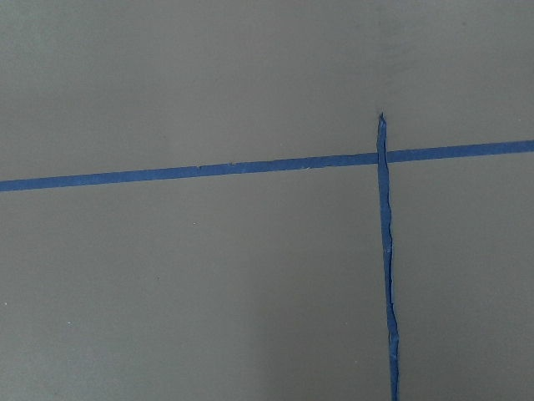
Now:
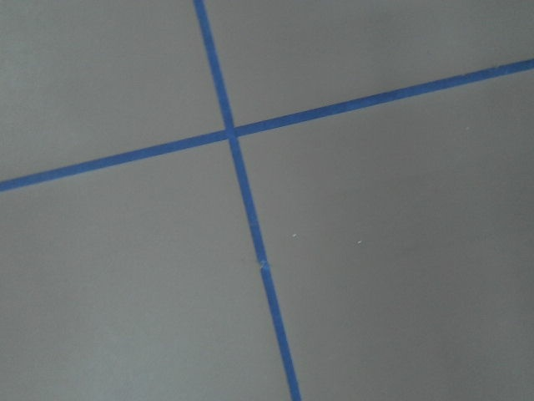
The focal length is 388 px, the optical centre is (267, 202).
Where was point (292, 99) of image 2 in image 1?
[20, 165]
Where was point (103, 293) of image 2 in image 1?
out of view
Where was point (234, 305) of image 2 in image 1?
out of view
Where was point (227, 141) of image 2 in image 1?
out of view
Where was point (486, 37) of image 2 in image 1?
[226, 130]
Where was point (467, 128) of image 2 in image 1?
[195, 223]
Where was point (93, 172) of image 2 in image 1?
out of view
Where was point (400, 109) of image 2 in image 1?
[128, 192]
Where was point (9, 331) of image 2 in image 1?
out of view
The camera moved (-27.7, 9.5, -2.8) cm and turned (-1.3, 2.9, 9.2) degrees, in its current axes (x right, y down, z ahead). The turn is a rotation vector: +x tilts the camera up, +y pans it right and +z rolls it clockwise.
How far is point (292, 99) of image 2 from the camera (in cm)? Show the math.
Same point in image 1: (20, 165)
Lens distortion: small
With the camera's turn undone = (20, 165) rotated by (1.3, -2.9, -9.2) degrees = (-12, 198)
Disparity in x = -12 - 292 = -304 px
Pixels from centre = -12 - 267 = -279 px
Depth = (focal length * move right - pixels from centre * move ahead) / disparity = (388 * (-27.7) - (-279) * (-2.8)) / (-304) = (-10747.6 - 781.2) / (-304) = -11528.8 / (-304) = 37.9 cm
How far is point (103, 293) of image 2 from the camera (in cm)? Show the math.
Same point in image 1: out of view, so can't triangulate
Estimated depth ~ 39.0 cm
